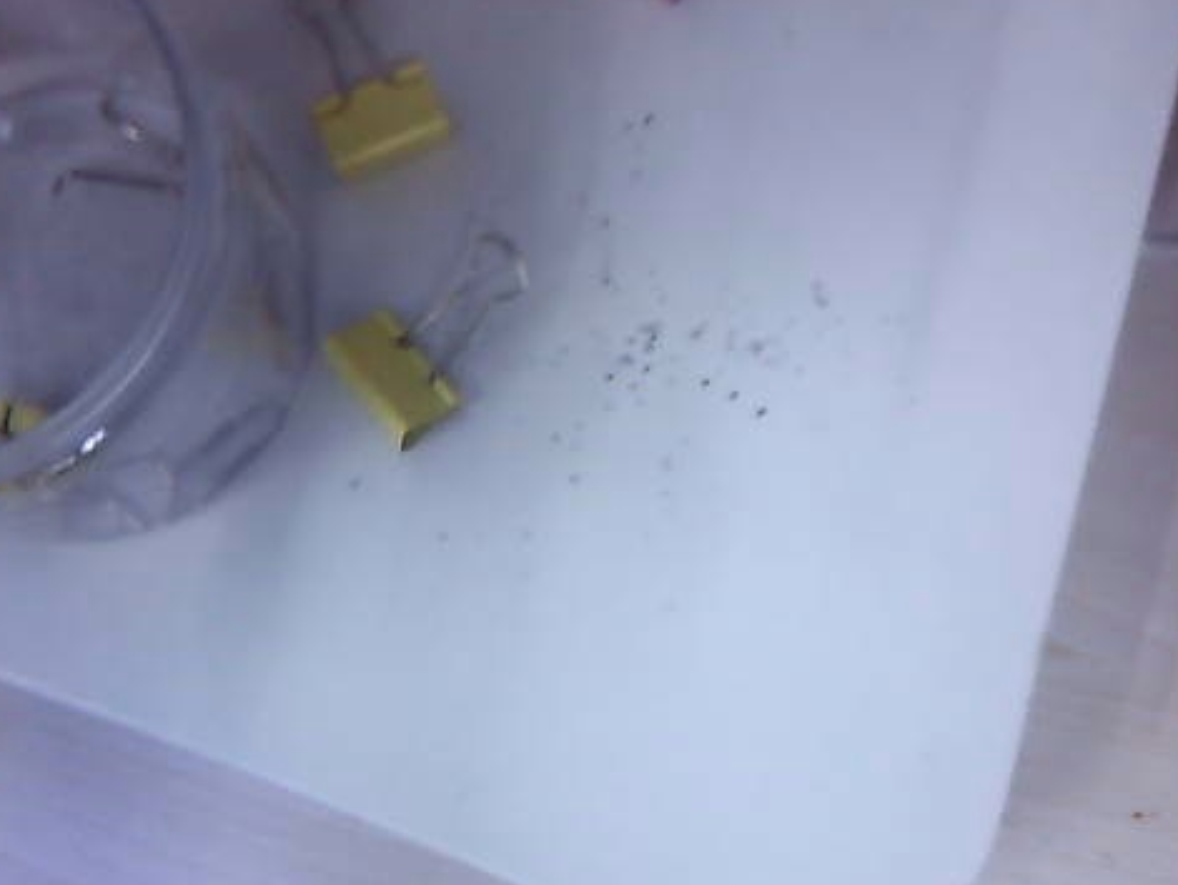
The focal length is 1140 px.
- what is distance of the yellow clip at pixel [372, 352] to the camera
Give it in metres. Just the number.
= 0.235
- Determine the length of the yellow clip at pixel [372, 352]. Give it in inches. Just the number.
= 1.0
